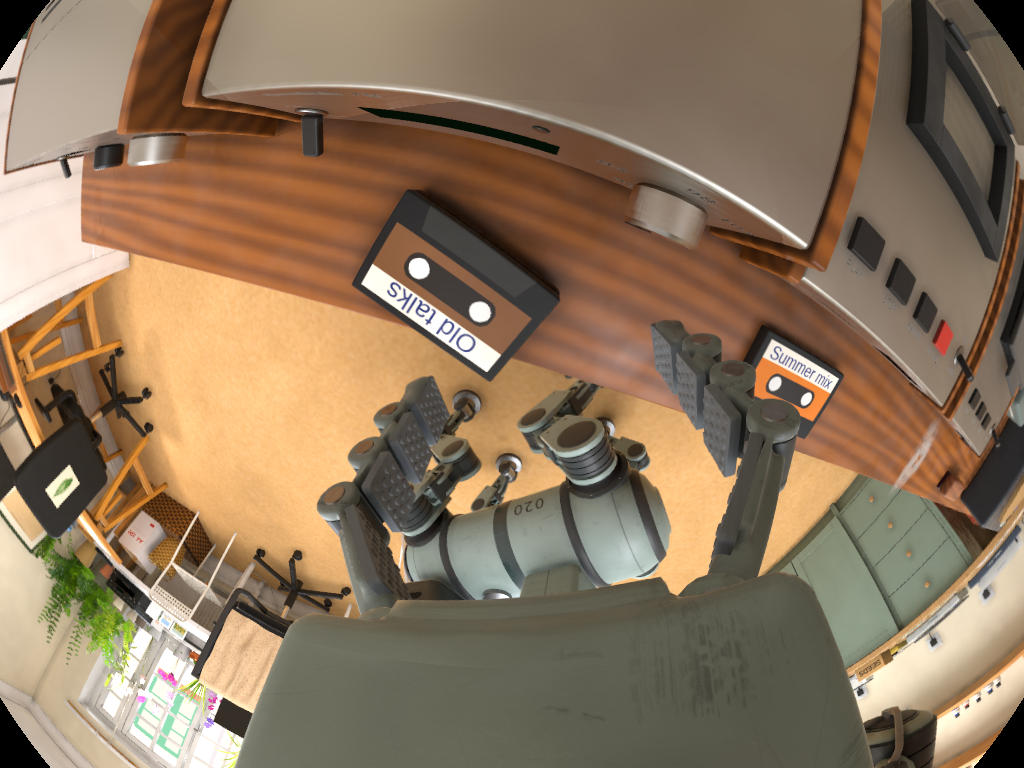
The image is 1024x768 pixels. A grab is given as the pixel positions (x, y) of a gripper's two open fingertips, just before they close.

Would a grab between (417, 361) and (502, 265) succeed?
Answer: No

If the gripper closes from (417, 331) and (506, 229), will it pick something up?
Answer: Yes

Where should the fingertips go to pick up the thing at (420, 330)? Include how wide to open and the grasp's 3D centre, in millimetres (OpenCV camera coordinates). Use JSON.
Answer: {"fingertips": [[418, 337], [502, 221]], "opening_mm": 87, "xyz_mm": [-31, -58, 200]}

